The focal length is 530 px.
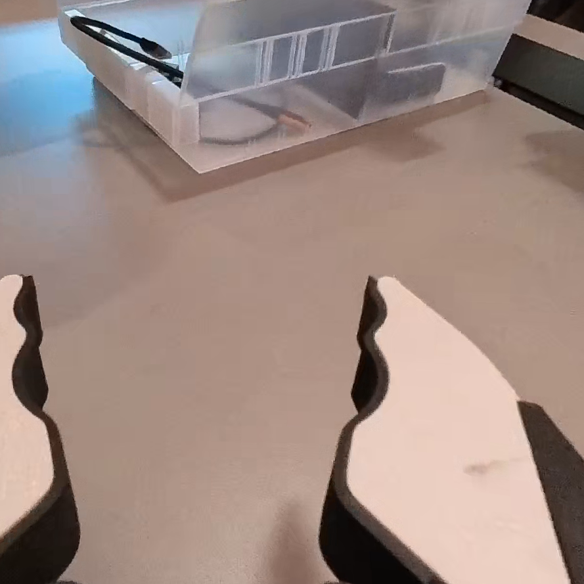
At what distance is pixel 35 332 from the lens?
0.370 ft

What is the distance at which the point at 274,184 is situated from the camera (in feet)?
1.096

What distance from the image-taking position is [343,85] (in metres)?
0.360

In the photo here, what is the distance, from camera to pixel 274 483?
18.9 centimetres

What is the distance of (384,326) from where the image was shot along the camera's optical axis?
0.359 ft

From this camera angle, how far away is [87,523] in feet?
0.546

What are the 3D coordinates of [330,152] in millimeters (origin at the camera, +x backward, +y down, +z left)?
(-370, -93, -22)

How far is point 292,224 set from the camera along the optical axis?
1.000 feet

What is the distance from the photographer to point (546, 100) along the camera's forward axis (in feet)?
1.519

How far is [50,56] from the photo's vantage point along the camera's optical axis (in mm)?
454

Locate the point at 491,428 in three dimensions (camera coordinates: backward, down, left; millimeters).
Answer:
(-89, 21, -30)
